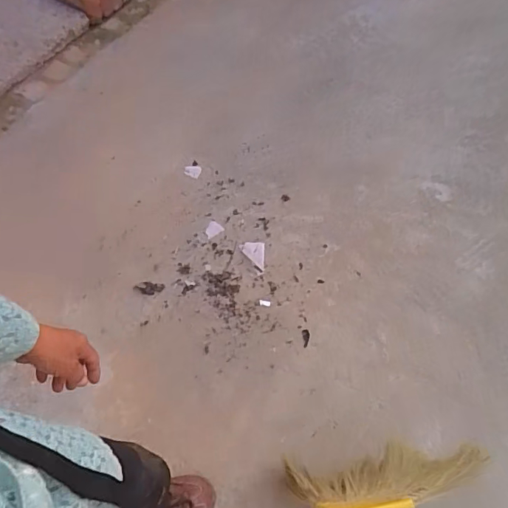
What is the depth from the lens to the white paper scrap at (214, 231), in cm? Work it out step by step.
Edge pixels: (207, 237), (223, 227)
True span across the line of sight ~ 5.9 cm
Span in the image = sqrt((223 - 207)**2 + (237 - 227)**2) = 19 px
Focal length ~ 460 px
Distance = focal length * true span / span in the image = 460 * 5.9 / 19 = 142.8 cm
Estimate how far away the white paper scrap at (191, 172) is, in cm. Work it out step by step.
Edge pixels: (184, 172), (201, 172)
True span across the line of sight ~ 5.8 cm
Span in the image = 201 - 184 = 17 px
Distance = focal length * true span / span in the image = 460 * 5.8 / 17 = 156.9 cm
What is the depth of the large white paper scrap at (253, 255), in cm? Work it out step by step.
Edge pixels: (260, 242), (261, 271)
True span across the line of sight ~ 8.7 cm
Span in the image = sqrt((261 - 260)**2 + (271 - 242)**2) = 29 px
Distance = focal length * true span / span in the image = 460 * 8.7 / 29 = 138.0 cm
